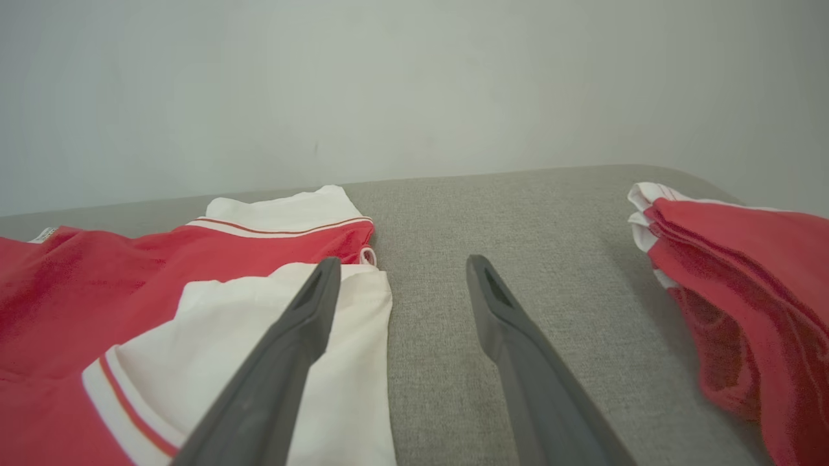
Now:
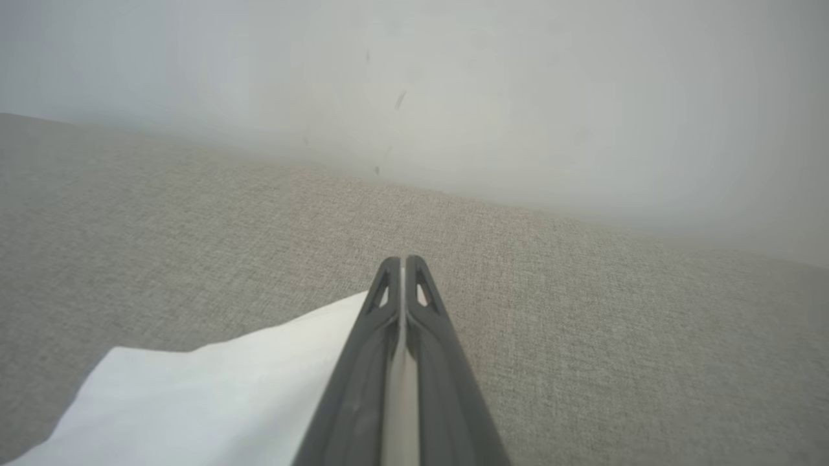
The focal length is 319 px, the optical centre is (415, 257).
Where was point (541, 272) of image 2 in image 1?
[374, 193]
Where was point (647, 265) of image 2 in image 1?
[428, 183]
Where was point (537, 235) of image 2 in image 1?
[376, 184]
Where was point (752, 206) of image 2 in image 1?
[527, 165]
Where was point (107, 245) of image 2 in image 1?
[140, 226]
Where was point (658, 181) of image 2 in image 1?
[470, 163]
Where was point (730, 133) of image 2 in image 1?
[492, 126]
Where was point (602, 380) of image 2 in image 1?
[392, 213]
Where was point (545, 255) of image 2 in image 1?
[378, 188]
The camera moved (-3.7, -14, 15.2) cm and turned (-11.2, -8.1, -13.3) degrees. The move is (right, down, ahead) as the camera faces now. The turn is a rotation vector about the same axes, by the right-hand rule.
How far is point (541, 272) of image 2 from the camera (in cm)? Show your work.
In image 1: (374, 193)
Lens distortion: small
Without the rotation = (374, 193) rotated by (11.2, 8.1, 13.3) degrees = (442, 123)
Disparity in y = 123 − 272 = -149 px
Pixels from centre = 123 − 257 = -134 px
Depth = (focal length × move down − pixels from centre × move ahead) / disparity = (319 × (-14) − (-134) × 15.2) / (-149) = (-4466 − (-2036.8)) / (-149) = -2429.2 / (-149) = 16.3 cm
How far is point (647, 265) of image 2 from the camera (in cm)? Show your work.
In image 1: (428, 183)
Lens distortion: small
Without the rotation = (428, 183) rotated by (11.2, 8.1, 13.3) degrees = (502, 122)
Disparity in x = 502 − 647 = -145 px
Pixels from centre = 502 − 415 = 87 px
Depth = (focal length × move right − pixels from centre × move ahead) / disparity = (319 × (-3.7) − 87 × 15.2) / (-145) = (-1180.3 − 1322.4) / (-145) = -2502.7 / (-145) = 17.3 cm
